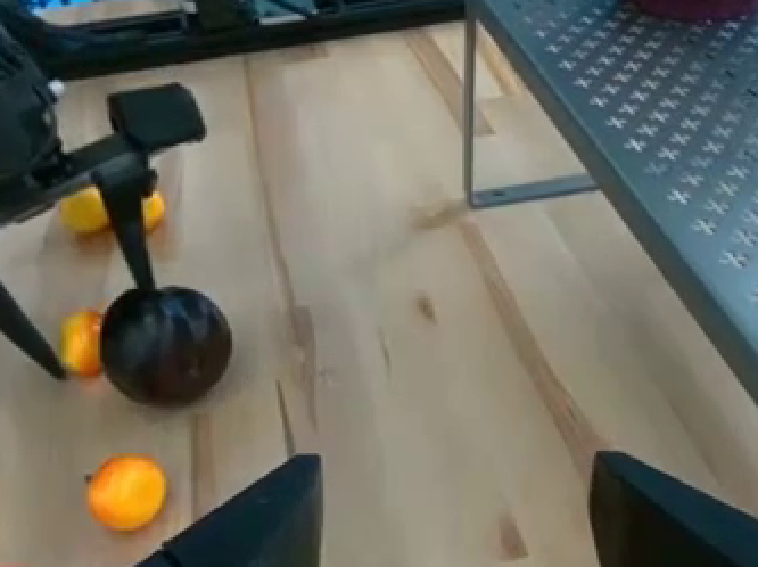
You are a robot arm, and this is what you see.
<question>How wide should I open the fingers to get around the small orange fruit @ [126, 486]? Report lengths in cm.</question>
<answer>About 3.0 cm</answer>
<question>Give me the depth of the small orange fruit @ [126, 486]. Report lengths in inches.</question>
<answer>About 11.9 in</answer>
